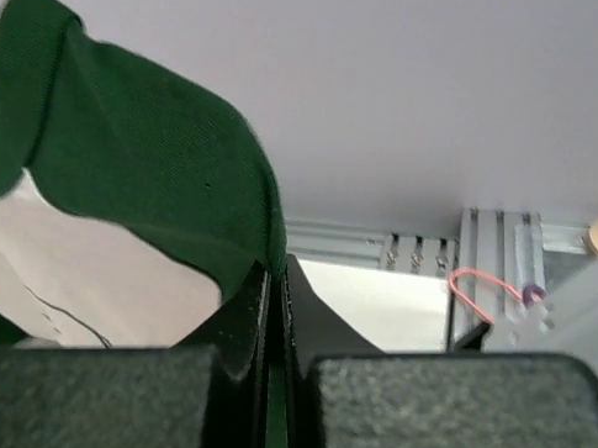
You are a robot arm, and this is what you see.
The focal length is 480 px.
Where along the depth axis is pixel [365, 77], counting from the camera (cm)? Round it.
Answer:
~52 centimeters.
What is the true 3D distance from pixel [94, 122] to pixel [532, 33] (cm)? Round it.
Answer:
~43 centimeters.
Find the real distance, not the image one, between pixel [356, 33] and pixel [77, 138]. [cm] Round it.
Answer:
~40 centimeters.
